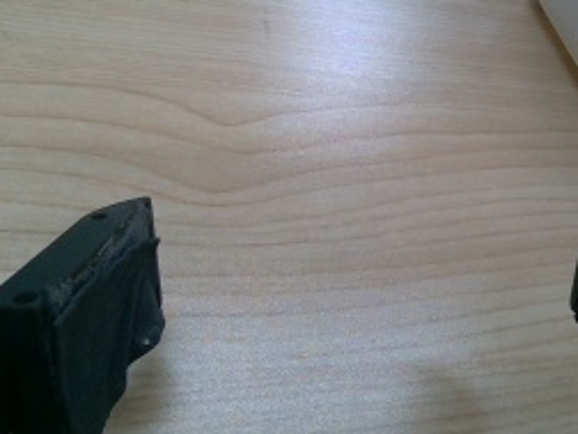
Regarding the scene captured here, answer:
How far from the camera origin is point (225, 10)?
219mm

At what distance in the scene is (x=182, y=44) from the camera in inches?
7.93

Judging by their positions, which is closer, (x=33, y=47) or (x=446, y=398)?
(x=446, y=398)

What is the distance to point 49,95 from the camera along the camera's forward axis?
175mm

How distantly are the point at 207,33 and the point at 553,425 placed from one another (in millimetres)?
188

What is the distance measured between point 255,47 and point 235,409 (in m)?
0.145

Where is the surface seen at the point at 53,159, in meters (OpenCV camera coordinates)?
(-0.074, -0.018, 0.161)

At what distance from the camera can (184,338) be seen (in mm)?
135

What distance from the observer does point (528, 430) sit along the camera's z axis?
134mm

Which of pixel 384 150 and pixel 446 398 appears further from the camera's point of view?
pixel 384 150

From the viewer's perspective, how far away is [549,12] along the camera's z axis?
0.814 feet

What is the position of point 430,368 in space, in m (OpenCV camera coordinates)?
(0.041, 0.043, 0.141)

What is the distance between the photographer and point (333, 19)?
0.228 metres

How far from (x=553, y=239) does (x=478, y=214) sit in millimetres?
30

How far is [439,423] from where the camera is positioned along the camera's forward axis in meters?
0.132

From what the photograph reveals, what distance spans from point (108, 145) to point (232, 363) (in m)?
0.084

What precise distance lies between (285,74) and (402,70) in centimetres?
5.4

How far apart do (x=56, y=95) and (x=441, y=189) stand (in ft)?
0.460

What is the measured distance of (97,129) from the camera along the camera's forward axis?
17.0 centimetres

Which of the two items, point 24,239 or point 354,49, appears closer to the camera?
point 24,239

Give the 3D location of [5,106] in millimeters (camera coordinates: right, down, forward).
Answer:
(-94, -36, 169)
